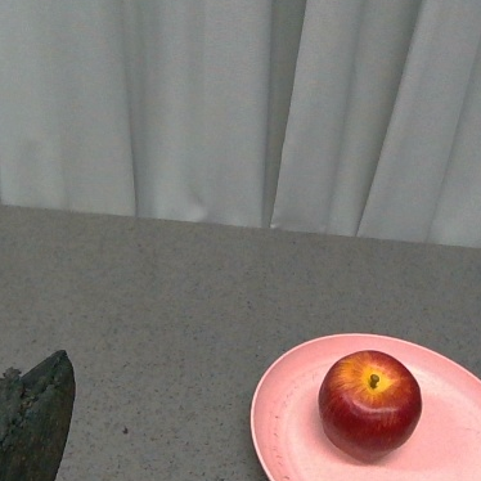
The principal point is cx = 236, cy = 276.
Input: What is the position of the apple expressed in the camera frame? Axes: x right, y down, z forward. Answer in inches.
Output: (4.0, 3.5, 15.4)
